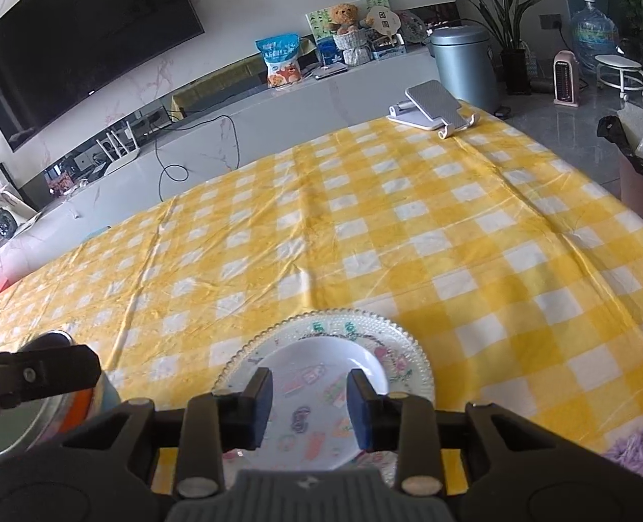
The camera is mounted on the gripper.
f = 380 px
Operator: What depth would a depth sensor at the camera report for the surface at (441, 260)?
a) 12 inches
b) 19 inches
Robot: a
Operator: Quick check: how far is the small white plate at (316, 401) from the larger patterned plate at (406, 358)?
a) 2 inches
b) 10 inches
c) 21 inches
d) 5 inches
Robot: a
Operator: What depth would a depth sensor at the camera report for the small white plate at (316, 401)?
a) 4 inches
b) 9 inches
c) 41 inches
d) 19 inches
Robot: b
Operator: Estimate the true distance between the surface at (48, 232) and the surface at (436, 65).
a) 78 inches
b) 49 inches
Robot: a
